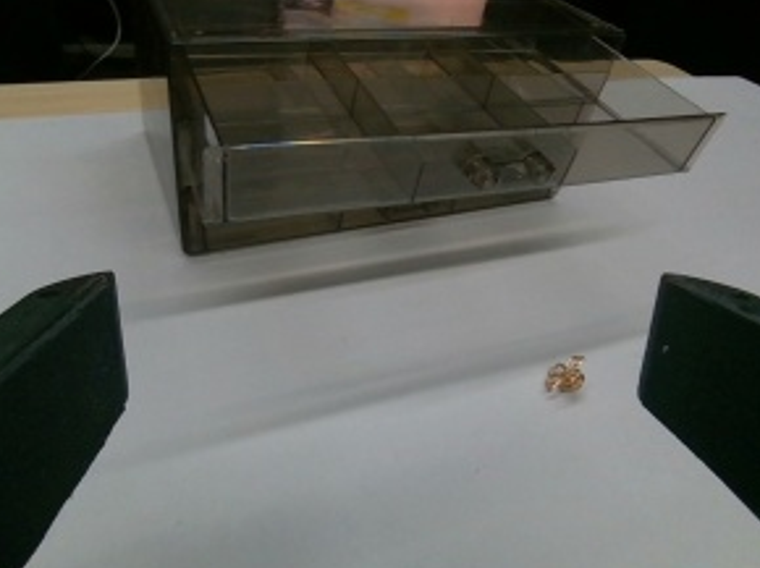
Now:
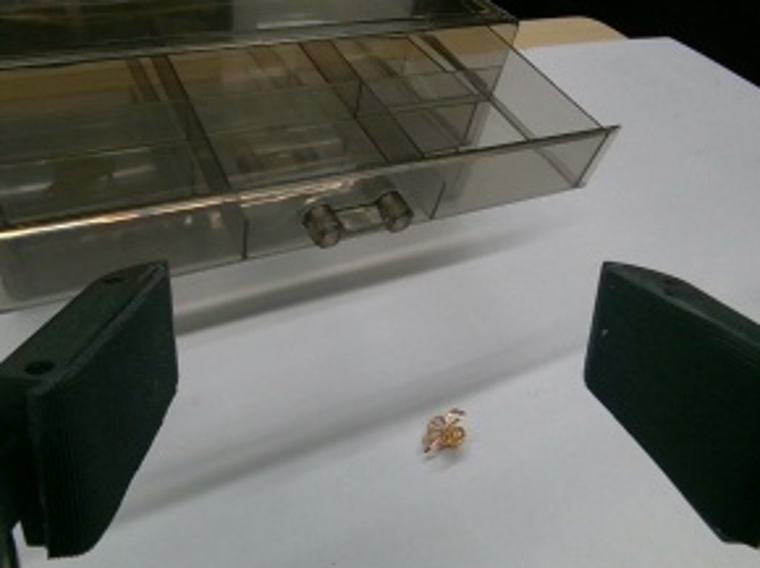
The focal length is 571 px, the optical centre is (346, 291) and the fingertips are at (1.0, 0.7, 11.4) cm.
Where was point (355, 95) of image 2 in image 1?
[485, 88]
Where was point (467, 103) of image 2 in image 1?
[574, 103]
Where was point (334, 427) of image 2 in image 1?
[464, 367]
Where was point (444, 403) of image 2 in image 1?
[563, 355]
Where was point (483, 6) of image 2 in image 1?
[592, 21]
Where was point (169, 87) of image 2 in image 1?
[336, 73]
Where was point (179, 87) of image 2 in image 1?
[348, 71]
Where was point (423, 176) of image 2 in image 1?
[559, 143]
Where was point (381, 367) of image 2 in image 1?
[502, 324]
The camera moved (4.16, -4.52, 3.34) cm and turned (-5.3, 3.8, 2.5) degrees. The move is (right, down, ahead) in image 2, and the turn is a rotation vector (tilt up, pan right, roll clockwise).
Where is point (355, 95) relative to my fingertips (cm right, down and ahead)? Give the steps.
Match in image 1: (485, 88)
Lens distortion: small
Without the rotation = (485, 88) rotated by (5.3, -3.8, -2.5) degrees = (440, 24)
Disparity in x = 440 - 355 = 85 px
Pixels from centre = 440 - 346 = 94 px
Depth = (focal length * move right - pixels from centre * move ahead) / disparity = (571 * 4.16 - 94 * 3.34) / 85 = (2375.36 - 313.96) / 85 = 2061.4 / 85 = 24.3 cm
Right of the camera = (x - centre x) * depth / focal length = (355 - 346) * 24.3 / 571 = 0.4 cm
Down from the camera = (y - centre y) * depth / focal length = (95 - 291) * 24.3 / 571 = -8.3 cm
Offset = (right, down, depth) - fingertips = (0.4, -8.3, 24.3) - (1.0, 0.7, 11.4) = (-0.6, -9.0, 12.9) cm
Between the fingers? no
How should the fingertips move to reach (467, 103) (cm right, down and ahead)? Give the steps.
Match in image 1: (574, 103)
Lens distortion: small
Without the rotation = (574, 103) rotated by (5.3, -3.8, -2.5) degrees = (529, 39)
Disparity in y = 39 - 103 = -64 px
Pixels from centre = 39 - 291 = -252 px
Depth = (focal length * move down - pixels from centre * move ahead) / disparity = (571 * (-4.52) - (-252) * 3.34) / (-64) = (-2580.92 - (-841.68)) / (-64) = -1739.24 / (-64) = 27.2 cm
Right of the camera = (x - centre x) * depth / focal length = (467 - 346) * 27.2 / 571 = 5.8 cm
Down from the camera = (y - centre y) * depth / focal length = (103 - 291) * 27.2 / 571 = -9.0 cm
Offset = (right, down, depth) - fingertips = (5.8, -9.0, 27.2) - (1.0, 0.7, 11.4) = (4.8, -9.7, 15.8) cm
Between the fingers? no
